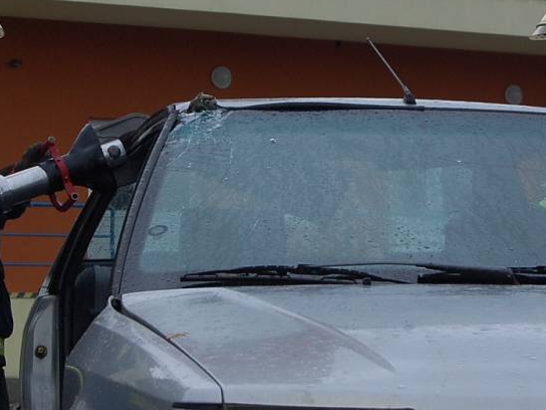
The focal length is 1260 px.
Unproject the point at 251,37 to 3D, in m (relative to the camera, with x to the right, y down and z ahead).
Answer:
(-0.27, -2.09, 15.71)

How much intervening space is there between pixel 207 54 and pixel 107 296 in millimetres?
12525

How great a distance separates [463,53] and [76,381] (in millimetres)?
13902

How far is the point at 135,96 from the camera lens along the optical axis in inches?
603

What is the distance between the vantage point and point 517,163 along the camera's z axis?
338 cm

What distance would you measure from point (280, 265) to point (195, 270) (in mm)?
207

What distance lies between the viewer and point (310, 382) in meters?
2.14

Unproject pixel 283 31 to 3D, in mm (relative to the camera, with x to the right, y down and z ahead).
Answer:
(129, -2117, 15377)

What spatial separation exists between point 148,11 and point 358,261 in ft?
37.8

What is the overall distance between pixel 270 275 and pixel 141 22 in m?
12.3

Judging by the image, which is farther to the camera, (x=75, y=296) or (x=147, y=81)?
(x=147, y=81)

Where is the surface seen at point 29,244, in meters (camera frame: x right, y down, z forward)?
(-2.62, 0.43, 13.60)

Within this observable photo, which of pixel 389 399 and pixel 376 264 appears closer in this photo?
pixel 389 399

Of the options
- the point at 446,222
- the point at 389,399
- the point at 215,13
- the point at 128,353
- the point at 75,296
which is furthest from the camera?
the point at 215,13

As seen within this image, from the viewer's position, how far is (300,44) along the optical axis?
1589 centimetres

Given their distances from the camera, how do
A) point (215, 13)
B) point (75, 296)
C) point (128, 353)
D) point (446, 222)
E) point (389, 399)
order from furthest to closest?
point (215, 13)
point (75, 296)
point (446, 222)
point (128, 353)
point (389, 399)

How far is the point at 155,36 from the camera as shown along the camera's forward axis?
15.4 metres

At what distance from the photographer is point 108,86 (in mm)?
15215

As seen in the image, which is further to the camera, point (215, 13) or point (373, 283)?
point (215, 13)

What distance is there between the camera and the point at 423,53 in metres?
16.3

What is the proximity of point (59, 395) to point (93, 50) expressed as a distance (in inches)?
466

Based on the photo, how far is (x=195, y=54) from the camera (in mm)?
15513

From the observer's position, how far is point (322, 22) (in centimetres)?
1460
